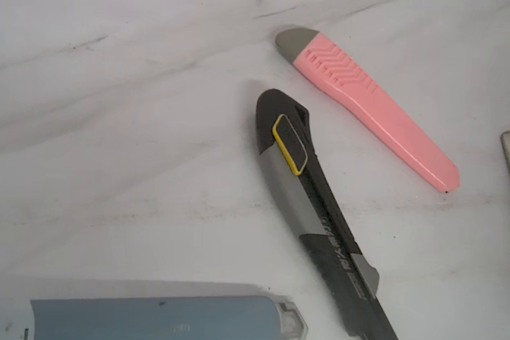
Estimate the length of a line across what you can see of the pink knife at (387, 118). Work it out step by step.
Real size ~ 15.6 cm
Edges: (285, 30), (459, 179)
Size in pixels = sqrt((459 - 285)**2 + (179 - 30)**2) = 229 px
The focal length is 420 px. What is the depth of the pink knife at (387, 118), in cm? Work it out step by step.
Distance = focal length * real size / size in pixels = 420 * 15.6 / 229 = 28.6 cm
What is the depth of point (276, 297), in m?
0.229
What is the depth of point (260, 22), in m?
0.297
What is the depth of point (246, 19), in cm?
29.3
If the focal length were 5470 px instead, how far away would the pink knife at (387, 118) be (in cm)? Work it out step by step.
Distance = focal length * real size / size in pixels = 5470 * 15.6 / 229 = 372.6 cm
